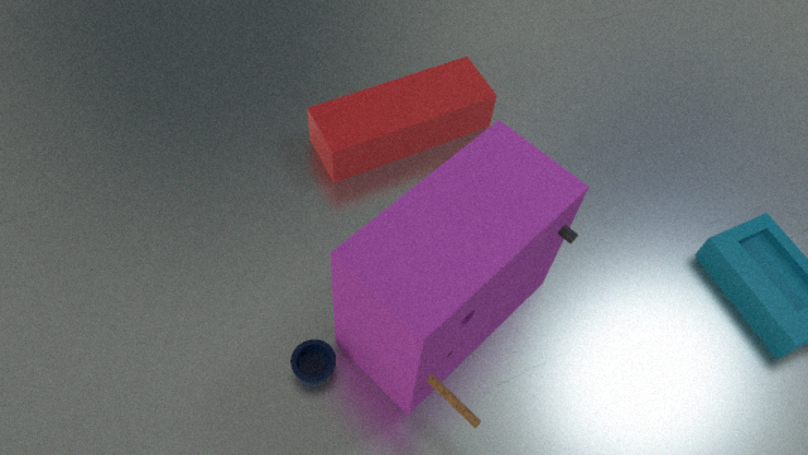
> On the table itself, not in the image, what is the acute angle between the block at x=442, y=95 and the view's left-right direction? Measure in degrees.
27 degrees
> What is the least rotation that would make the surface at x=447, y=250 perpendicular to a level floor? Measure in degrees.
90 degrees
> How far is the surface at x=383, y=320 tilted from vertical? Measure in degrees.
0 degrees
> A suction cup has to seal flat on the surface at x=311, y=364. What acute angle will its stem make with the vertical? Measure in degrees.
0 degrees
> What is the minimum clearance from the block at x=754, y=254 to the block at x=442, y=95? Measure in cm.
21 cm
